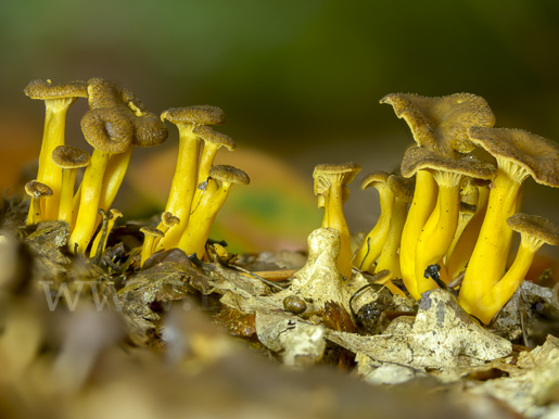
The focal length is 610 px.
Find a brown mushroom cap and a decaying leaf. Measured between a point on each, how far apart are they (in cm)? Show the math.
Brown mushroom cap: at (442, 119), depth ≈ 20.6 cm
Decaying leaf: at (430, 337), depth ≈ 15.5 cm
Offset in the image plane ≈ 6.3 cm
Depth offset = 20.6 − 15.5 = 5.1 cm
Total distance = √(offset in the image plane² + depth offset²) = √(6.3² + 5.1²) = 8.1 cm
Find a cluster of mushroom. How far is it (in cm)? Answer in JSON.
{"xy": [453, 202], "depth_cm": 19.5}
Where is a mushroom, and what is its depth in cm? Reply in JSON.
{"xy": [505, 199], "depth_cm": 19.1}
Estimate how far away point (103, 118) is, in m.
0.20
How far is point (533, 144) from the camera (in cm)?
18.6
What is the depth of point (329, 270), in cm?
18.4
